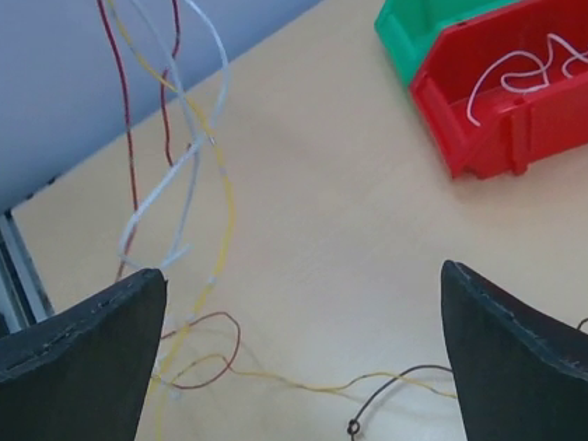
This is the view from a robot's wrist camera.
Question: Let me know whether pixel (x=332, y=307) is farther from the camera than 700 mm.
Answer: No

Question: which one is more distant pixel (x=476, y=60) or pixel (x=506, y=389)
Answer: Pixel (x=476, y=60)

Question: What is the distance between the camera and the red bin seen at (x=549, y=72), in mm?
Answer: ~490 mm

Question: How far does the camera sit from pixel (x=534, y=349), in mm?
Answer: ~87 mm

